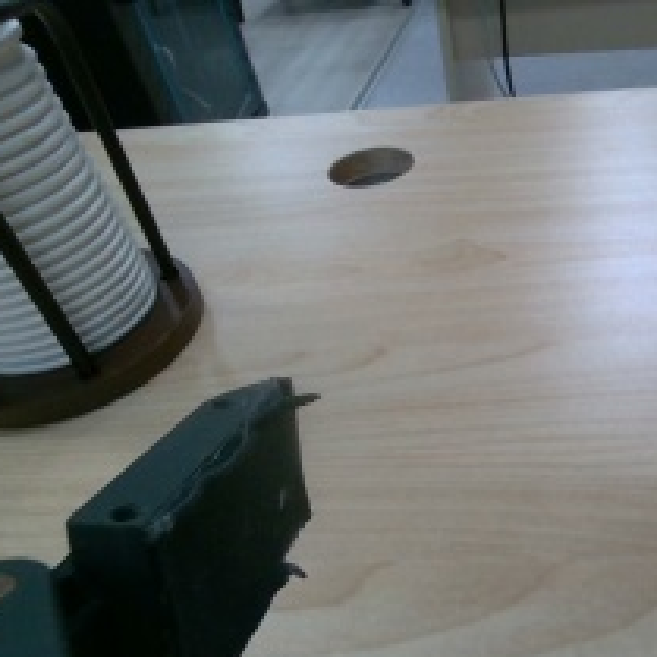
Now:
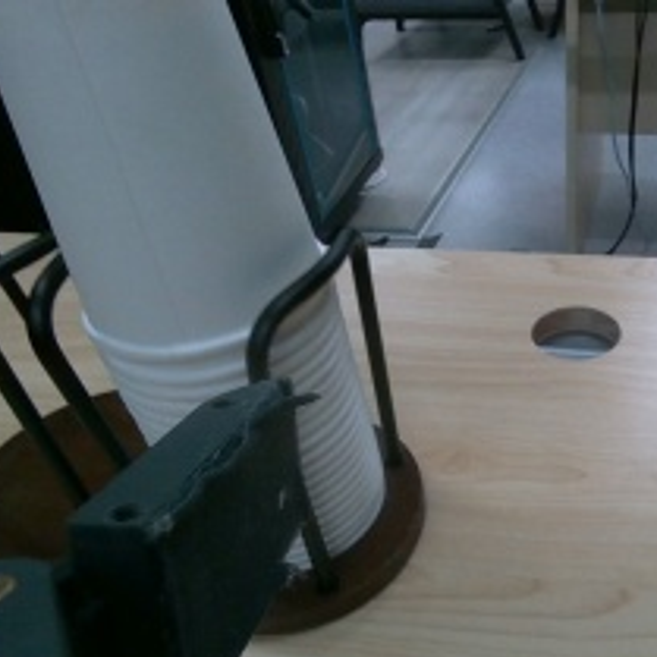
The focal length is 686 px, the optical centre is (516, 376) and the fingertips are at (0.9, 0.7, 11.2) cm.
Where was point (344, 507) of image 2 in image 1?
[103, 312]
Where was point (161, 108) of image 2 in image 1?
out of view
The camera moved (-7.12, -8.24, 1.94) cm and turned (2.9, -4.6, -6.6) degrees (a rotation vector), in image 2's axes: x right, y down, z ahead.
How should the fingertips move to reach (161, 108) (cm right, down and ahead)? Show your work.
Match in image 1: out of view, so can't triangulate
Estimated depth ≈ 16.0 cm
Right of the camera = (x - centre x) · depth / focal length = (161 - 516) · 16.0 / 686 = -8.3 cm
Down from the camera = (y - centre y) · depth / focal length = (108 - 376) · 16.0 / 686 = -6.3 cm
Offset = (right, down, depth) - fingertips = (-8.3, -6.3, 16.0) - (0.9, 0.7, 11.2) = (-9.2, -7.0, 4.8) cm
Between the fingers? no
